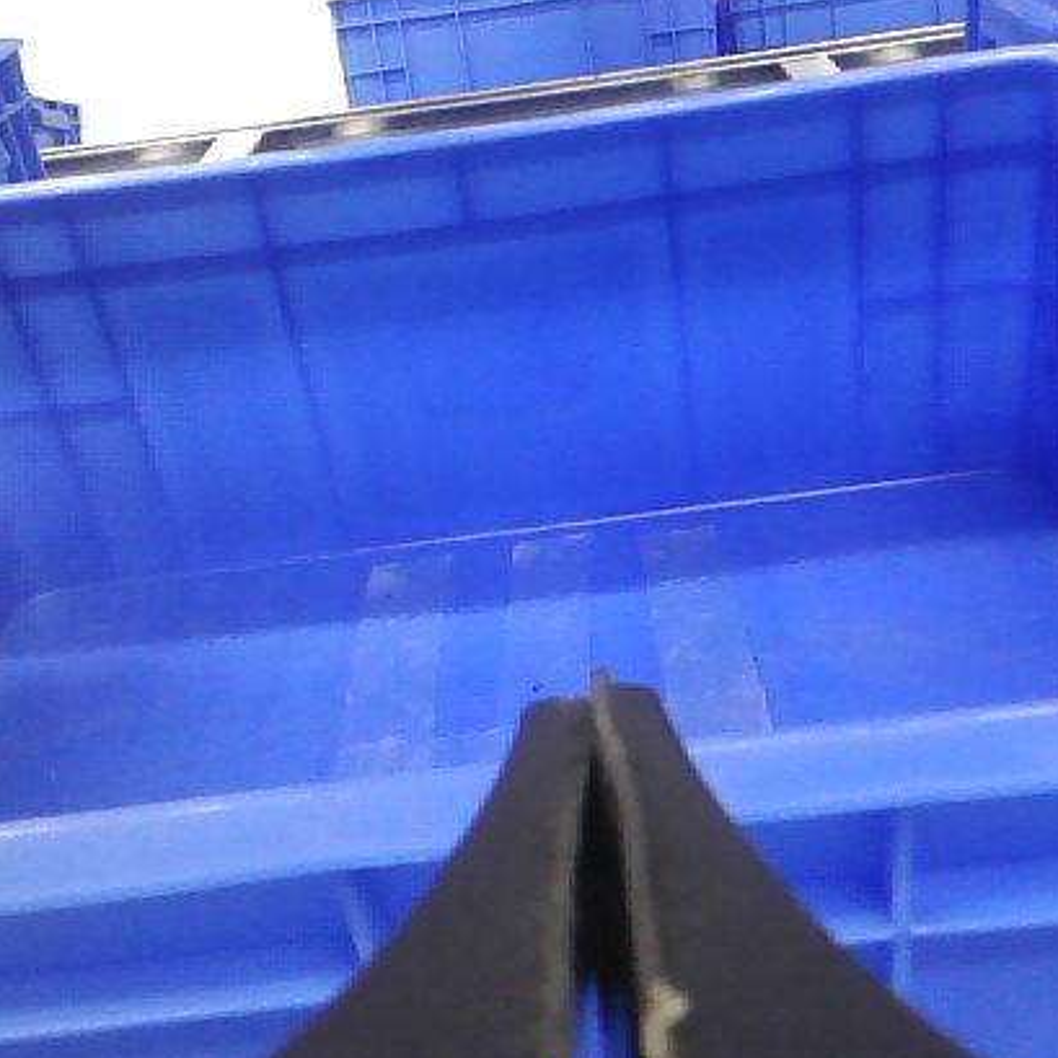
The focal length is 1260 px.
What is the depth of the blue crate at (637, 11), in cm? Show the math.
Real size: about 39.0 cm
Edge pixels: (343, 54), (712, 2)
Apparent size = sqrt((712 - 343)^2 + (54 - 2)^2) = 373 px
Distance = focal length * real size / apparent size = 1260 * 39.0 / 373 = 131.7 cm
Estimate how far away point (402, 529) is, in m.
0.488
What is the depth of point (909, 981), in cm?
17.8
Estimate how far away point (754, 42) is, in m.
1.582
